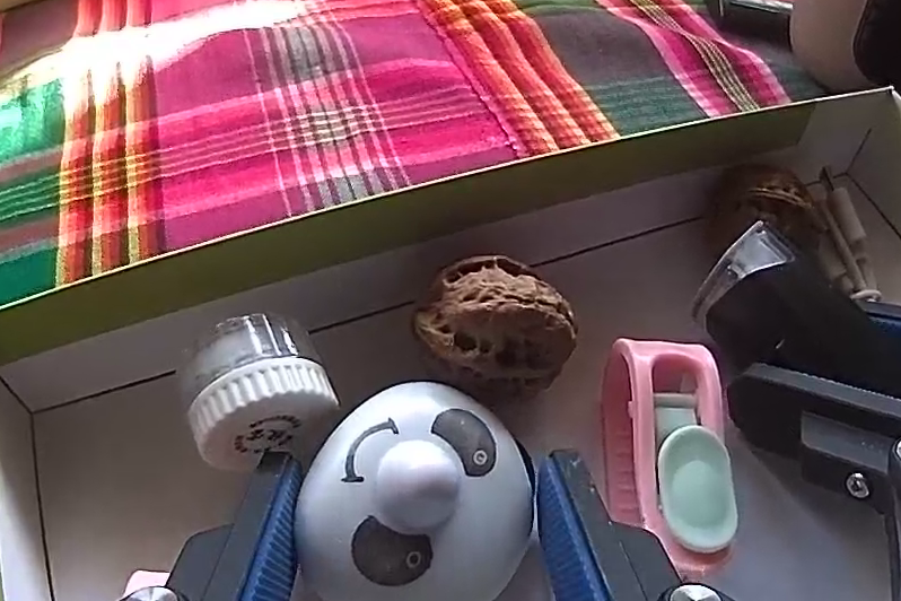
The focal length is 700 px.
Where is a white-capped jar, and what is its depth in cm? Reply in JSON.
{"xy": [255, 390], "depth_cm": 11.2}
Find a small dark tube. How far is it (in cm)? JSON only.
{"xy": [752, 8], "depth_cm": 23.3}
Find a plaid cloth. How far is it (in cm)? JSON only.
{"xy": [306, 67], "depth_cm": 20.6}
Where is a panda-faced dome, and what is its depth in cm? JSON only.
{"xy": [413, 520], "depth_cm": 10.3}
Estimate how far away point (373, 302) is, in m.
0.15
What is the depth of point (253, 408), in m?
0.11
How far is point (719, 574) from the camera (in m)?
0.12
